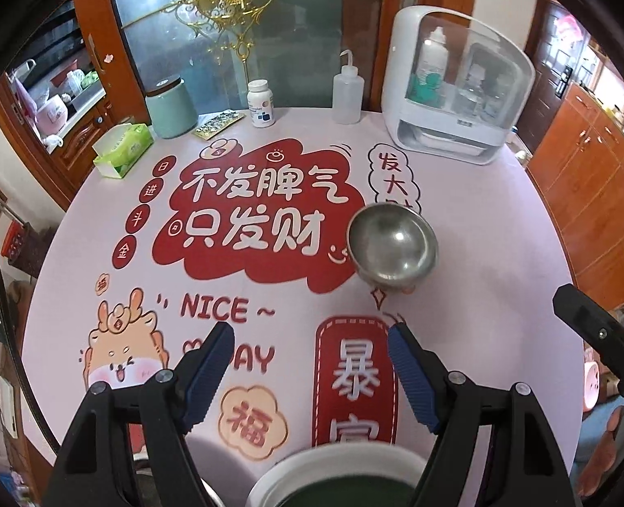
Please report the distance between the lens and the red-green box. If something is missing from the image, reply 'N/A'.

N/A

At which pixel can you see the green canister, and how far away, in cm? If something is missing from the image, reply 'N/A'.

<170, 110>, 42.3 centimeters

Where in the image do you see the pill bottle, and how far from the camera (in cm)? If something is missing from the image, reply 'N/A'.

<261, 104>, 42.5 centimeters

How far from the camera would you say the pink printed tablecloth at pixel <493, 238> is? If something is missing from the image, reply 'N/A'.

34.2 centimeters

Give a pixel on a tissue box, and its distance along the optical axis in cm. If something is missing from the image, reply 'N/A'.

<122, 148>, 40.0 centimeters

